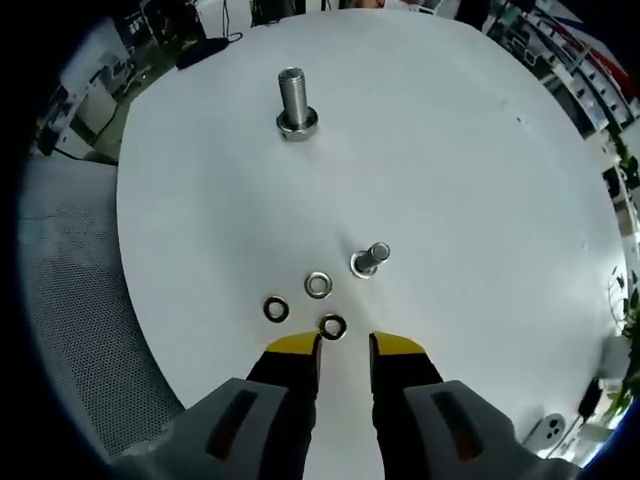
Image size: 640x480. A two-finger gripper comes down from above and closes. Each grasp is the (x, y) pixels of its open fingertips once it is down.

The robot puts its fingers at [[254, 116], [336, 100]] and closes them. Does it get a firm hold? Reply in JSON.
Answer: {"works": true}

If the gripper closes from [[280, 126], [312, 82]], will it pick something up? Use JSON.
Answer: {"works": true}

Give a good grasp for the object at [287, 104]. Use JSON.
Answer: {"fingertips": [[266, 101], [326, 99]]}

